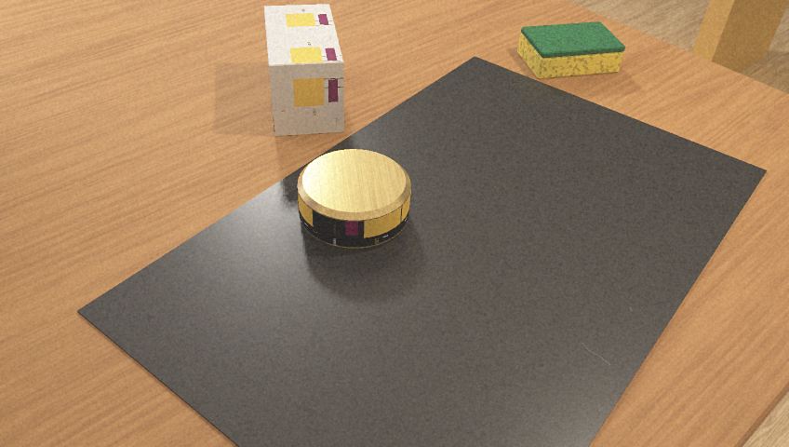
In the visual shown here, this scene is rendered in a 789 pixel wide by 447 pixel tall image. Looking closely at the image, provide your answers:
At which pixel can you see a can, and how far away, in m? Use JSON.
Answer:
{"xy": [354, 198], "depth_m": 0.503}

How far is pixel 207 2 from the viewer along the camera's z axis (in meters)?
0.825

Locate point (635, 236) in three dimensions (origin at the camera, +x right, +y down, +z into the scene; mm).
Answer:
(186, 10, 539)

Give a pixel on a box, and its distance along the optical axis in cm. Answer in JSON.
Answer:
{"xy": [304, 70], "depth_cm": 58.4}

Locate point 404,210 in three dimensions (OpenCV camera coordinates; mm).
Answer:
(7, -9, 516)

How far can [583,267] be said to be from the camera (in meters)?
0.510

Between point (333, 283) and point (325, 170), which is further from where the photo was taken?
point (325, 170)

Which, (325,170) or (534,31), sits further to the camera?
(534,31)

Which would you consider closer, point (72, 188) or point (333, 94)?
point (72, 188)

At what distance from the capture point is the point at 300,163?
1.948 ft

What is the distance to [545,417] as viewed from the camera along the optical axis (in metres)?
0.413

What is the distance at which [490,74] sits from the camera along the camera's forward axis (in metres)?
0.720

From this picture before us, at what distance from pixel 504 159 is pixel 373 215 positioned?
0.167m

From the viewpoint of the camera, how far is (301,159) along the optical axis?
0.598 meters

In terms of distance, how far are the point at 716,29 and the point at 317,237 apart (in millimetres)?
1831

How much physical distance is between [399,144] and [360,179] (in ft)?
0.355

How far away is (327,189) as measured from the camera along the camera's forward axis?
1.673 ft

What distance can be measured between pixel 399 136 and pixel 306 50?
0.362 feet

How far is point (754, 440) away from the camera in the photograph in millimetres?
1226
